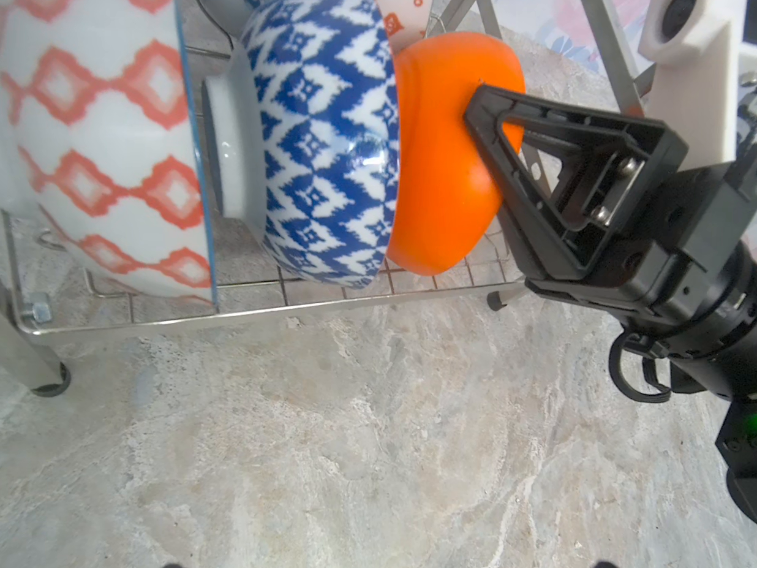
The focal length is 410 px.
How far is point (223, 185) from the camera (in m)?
0.15
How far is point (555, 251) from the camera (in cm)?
17.5
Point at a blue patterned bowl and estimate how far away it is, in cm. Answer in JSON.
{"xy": [325, 138], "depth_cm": 13.5}
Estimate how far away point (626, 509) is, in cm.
38.6
